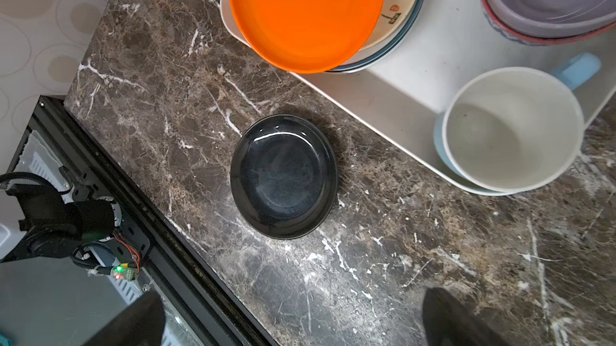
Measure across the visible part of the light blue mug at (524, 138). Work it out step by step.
True span: about 8.1 cm
Opposite edges: (511, 67), (533, 188)
Apparent span = sqrt((533 - 511)^2 + (188 - 67)^2) = 123 px
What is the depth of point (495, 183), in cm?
19.3
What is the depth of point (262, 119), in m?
0.359
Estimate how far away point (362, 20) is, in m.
0.260
